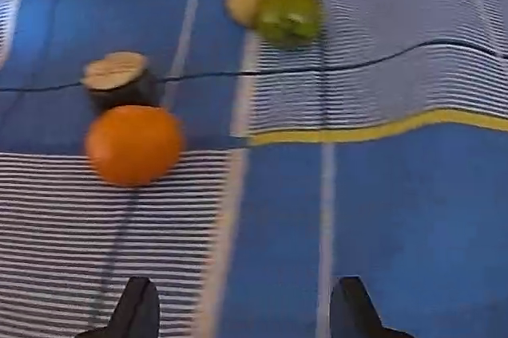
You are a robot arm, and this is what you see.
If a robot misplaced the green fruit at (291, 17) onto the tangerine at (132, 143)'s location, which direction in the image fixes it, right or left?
right
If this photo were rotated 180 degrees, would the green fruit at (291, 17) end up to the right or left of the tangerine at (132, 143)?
left
